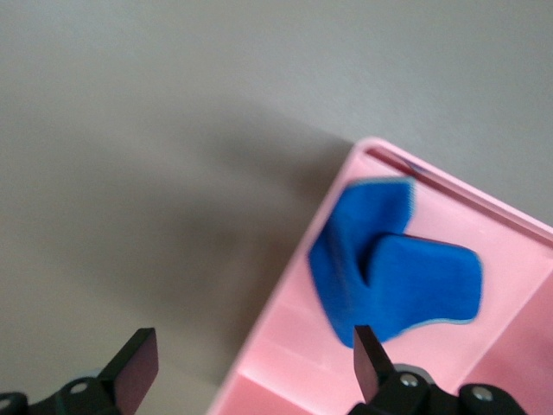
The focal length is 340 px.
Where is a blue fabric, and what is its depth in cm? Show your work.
Pixel: (378, 278)
Opposite edges: (313, 275), (444, 244)
Span in pixels = √((444 - 313)² + (275 - 244)²) = 135 px
Physical span ≈ 12.9 cm
Distance = focal length · physical span / span in pixels = 340 · 12.9 / 135 = 32.5 cm
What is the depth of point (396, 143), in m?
0.32
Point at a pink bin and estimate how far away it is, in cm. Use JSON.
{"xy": [292, 369], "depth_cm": 39.0}
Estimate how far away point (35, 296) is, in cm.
43.2
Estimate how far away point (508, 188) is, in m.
0.32
